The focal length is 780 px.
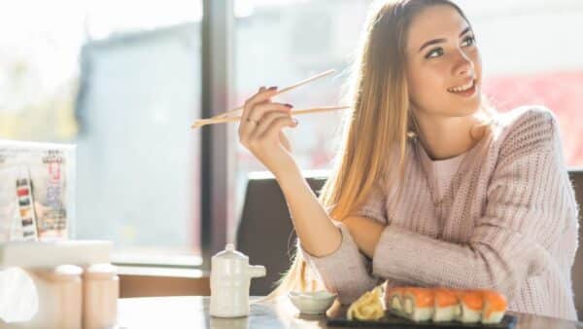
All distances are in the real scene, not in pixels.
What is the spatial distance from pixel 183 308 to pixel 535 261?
70 cm

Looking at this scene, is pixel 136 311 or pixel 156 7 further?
pixel 156 7

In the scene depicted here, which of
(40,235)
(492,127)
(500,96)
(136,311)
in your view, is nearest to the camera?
(40,235)

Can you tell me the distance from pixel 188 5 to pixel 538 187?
2053 mm

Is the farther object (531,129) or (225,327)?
(531,129)

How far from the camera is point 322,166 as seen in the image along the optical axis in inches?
118

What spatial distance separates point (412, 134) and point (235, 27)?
57.2 inches

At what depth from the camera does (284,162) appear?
154 centimetres

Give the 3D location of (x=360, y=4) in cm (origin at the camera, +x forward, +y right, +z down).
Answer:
(293, 26, -60)

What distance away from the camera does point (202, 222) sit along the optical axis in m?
3.19

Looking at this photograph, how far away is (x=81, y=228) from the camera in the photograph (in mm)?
3531

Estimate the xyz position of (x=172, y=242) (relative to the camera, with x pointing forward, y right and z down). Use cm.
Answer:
(333, -51, 34)

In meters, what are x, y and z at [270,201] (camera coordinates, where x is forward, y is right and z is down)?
(2.35, -0.06, 0.11)

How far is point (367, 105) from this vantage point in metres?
1.86

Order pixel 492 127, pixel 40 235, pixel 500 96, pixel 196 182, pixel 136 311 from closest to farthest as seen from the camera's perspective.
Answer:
pixel 40 235 → pixel 136 311 → pixel 492 127 → pixel 500 96 → pixel 196 182

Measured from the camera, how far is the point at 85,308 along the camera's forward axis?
1162 mm

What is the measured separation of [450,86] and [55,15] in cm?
241

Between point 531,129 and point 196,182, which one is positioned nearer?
point 531,129

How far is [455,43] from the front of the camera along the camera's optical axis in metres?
1.76

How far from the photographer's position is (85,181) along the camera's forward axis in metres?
3.49

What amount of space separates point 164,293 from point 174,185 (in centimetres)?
47

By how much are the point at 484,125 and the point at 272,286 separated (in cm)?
81

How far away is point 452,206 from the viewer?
5.77ft
